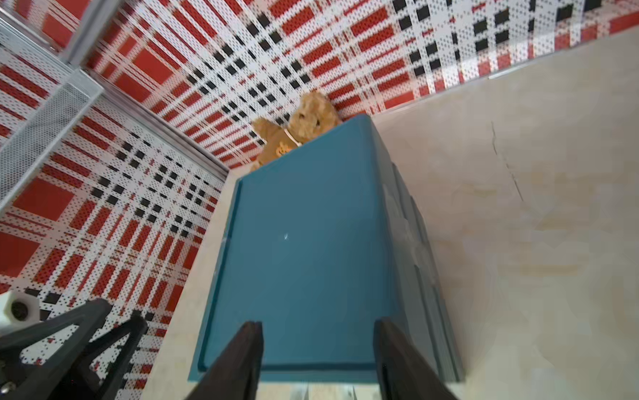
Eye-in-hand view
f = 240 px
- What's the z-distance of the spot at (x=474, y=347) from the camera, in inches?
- 11.4 in.
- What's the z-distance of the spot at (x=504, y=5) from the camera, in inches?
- 15.5 in.
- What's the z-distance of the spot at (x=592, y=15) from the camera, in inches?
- 15.0 in.
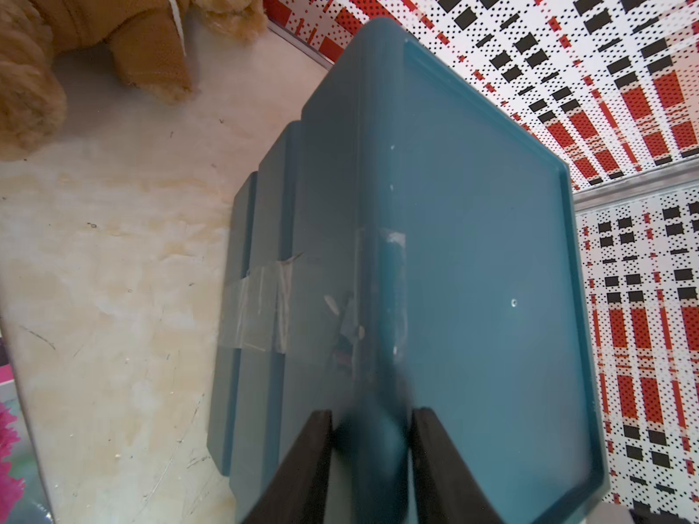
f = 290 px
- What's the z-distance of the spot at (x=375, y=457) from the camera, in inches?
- 3.2 in.
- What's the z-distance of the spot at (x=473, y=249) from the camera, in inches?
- 5.5 in.
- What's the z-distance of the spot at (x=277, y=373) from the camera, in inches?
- 5.7 in.
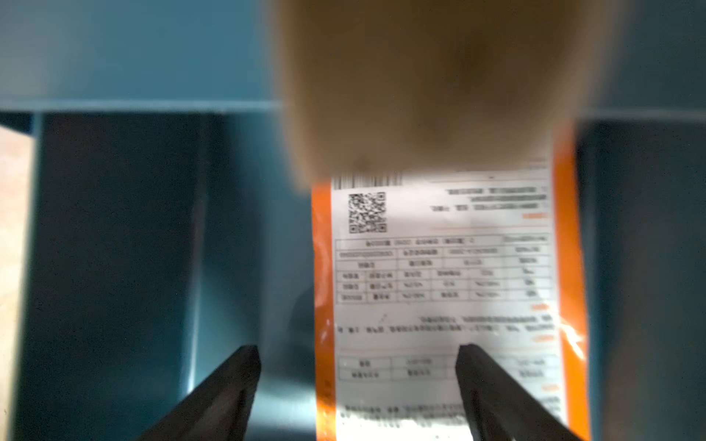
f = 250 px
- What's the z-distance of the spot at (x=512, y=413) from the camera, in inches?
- 2.5 in.
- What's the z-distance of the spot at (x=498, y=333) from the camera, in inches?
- 5.0 in.
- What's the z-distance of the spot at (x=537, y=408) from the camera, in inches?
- 2.4 in.
